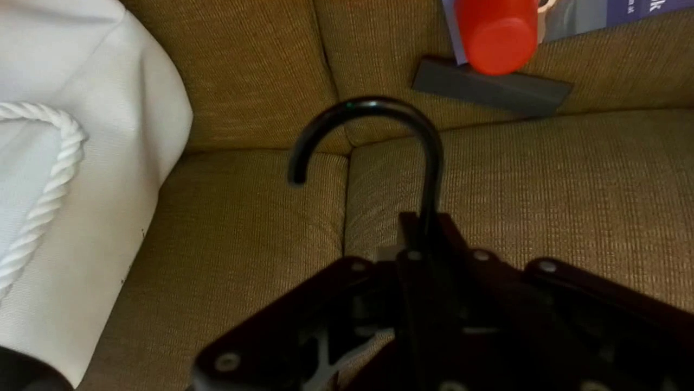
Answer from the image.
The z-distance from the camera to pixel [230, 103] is 55.1 centimetres.
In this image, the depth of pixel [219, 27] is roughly 46.2 centimetres.
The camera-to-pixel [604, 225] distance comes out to 39.4 centimetres.
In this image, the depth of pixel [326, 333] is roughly 10.8 centimetres.
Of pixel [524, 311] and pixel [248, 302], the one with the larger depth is pixel [248, 302].
